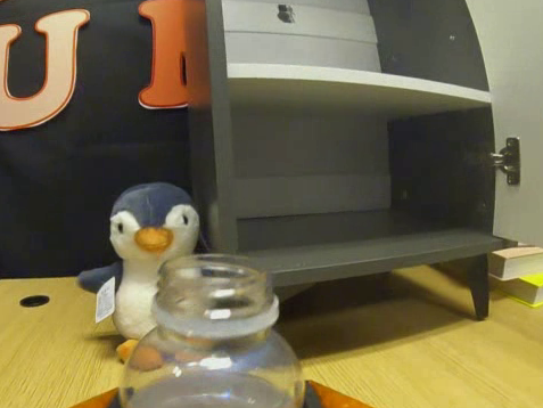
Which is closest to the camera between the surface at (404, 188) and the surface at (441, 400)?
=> That would be the surface at (441, 400).
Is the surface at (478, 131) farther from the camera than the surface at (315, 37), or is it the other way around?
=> It would be the surface at (315, 37).
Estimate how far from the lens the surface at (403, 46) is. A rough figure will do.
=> Approximately 57 cm.
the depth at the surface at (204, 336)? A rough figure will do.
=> It's about 10 cm away.
